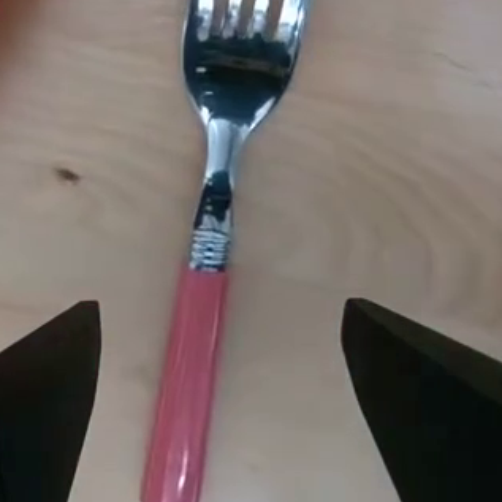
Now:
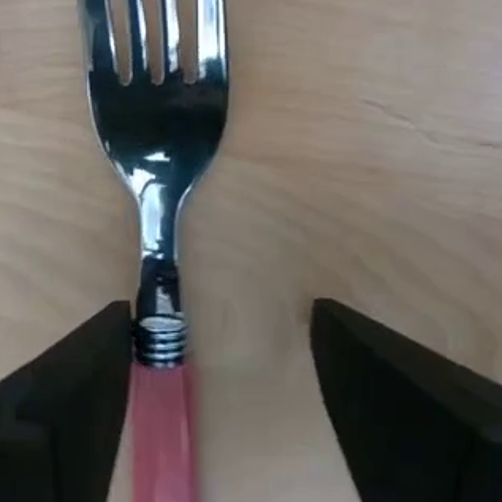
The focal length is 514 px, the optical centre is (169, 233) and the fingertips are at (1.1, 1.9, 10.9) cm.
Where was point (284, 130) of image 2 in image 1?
[354, 74]
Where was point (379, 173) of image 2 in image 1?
[435, 113]
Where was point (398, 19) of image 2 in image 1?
out of view
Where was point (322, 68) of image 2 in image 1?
[394, 22]
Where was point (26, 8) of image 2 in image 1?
out of view
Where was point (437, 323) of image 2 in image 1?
[476, 245]
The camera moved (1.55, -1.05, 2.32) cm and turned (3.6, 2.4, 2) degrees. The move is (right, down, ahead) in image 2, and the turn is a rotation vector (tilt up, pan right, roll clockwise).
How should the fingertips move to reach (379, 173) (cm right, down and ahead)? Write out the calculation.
Same point in image 1: (435, 113)
Lens distortion: small
Without the rotation = (435, 113) rotated by (-3.6, -2.4, -2) degrees = (401, 140)
Disparity in y = 140 - 173 = -33 px
Pixels from centre = 140 - 233 = -93 px
Depth = (focal length · move down - pixels from centre · move ahead) / disparity = (514 · (-1.05) - (-93) · 2.32) / (-33) = (-539.7 - (-215.76)) / (-33) = -323.94 / (-33) = 9.8 cm
Right of the camera = (x - centre x) · depth / focal length = (379 - 169) · 9.8 / 514 = 4.0 cm
Down from the camera = (y - centre y) · depth / focal length = (173 - 233) · 9.8 / 514 = -1.1 cm
From the fingertips = (right, down, depth) - fingertips = (4.0, -1.1, 9.8) - (1.1, 1.9, 10.9) = (2.9, -3.0, -1.1) cm
Between the fingers? no
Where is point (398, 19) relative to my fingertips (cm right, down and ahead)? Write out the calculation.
Same point in image 1: out of view, so can't triangulate
Estimated depth ≈ 9.2 cm
Right of the camera = (x - centre x) · depth / focal length = (398 - 169) · 9.2 / 514 = 4.1 cm
Down from the camera = (y - centre y) · depth / focal length = (19 - 233) · 9.2 / 514 = -3.8 cm
From the fingertips = (right, down, depth) - fingertips = (4.1, -3.8, 9.2) - (1.1, 1.9, 10.9) = (3.0, -5.7, -1.7) cm
Between the fingers? no
